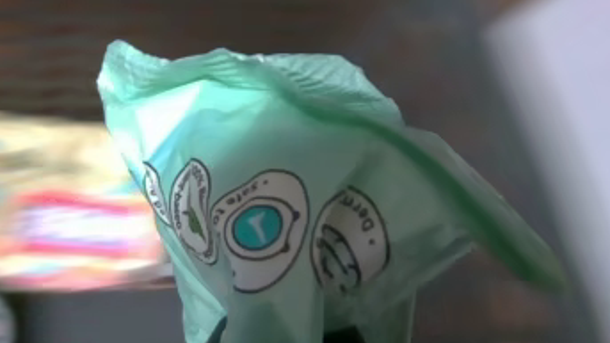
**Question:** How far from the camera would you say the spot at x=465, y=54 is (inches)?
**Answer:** The camera is 13.7 inches from the spot at x=465, y=54.

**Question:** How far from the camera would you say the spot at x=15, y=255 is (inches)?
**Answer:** The camera is 14.6 inches from the spot at x=15, y=255.

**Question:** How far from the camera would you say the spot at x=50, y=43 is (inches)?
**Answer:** The camera is 12.1 inches from the spot at x=50, y=43.

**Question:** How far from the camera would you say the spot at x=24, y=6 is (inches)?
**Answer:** The camera is 10.9 inches from the spot at x=24, y=6.

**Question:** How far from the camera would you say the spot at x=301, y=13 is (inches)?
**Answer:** The camera is 13.7 inches from the spot at x=301, y=13.

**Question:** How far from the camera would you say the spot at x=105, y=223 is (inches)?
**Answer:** The camera is 15.7 inches from the spot at x=105, y=223.

